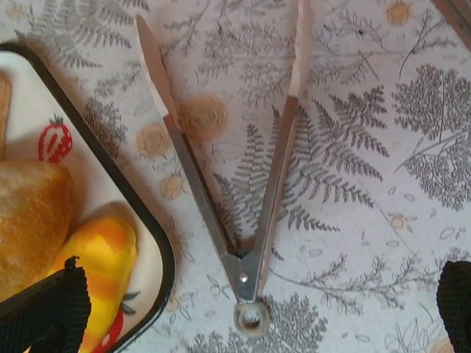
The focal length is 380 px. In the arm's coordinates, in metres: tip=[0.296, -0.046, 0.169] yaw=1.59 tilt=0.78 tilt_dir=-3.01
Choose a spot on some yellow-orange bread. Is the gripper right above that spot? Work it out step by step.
Yellow-orange bread: at (11, 208)
Spot straight below the gripper: (289, 279)
Offset right in the image ≈ -0.155 m
Offset up in the image ≈ 0.041 m
Image right, in the arm's axes = (cos(yaw), sin(yaw)) = (cos(1.59), sin(1.59)) = (-0.019, 1.000)
Image up, in the arm's axes = (-sin(yaw), cos(yaw)) = (-1.000, -0.019)
Move = offset right × image right + offset up × image up = -0.155 × (-0.019, 1.000) + 0.041 × (-1.000, -0.019) = (-0.038, -0.156) m
Goal = tip + move = (0.296, -0.046) + (-0.038, -0.156) = (0.258, -0.202) m
Length of the move = √((-0.038)² + (-0.156)²) = 0.161 m
Lined up (within 0.02 m)? 0.161 ≥ 0.02, so no
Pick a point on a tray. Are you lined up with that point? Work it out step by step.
Tray: at (40, 106)
Spot straight below the gripper: (289, 279)
Offset right in the image ≈ -0.196 m
Offset up in the image ≈ 0.135 m
Image right, in the arm's axes = (cos(yaw), sin(yaw)) = (cos(1.59), sin(1.59)) = (-0.019, 1.000)
Image up, in the arm's axes = (-sin(yaw), cos(yaw)) = (-1.000, -0.019)
Move = offset right × image right + offset up × image up = -0.196 × (-0.019, 1.000) + 0.135 × (-1.000, -0.019) = (-0.131, -0.199) m
Goal = tip + move = (0.296, -0.046) + (-0.131, -0.199) = (0.165, -0.245) m
Length of the move = √((-0.131)² + (-0.199)²) = 0.238 m
Lined up (within 0.02 m)? 0.238 ≥ 0.02, so no
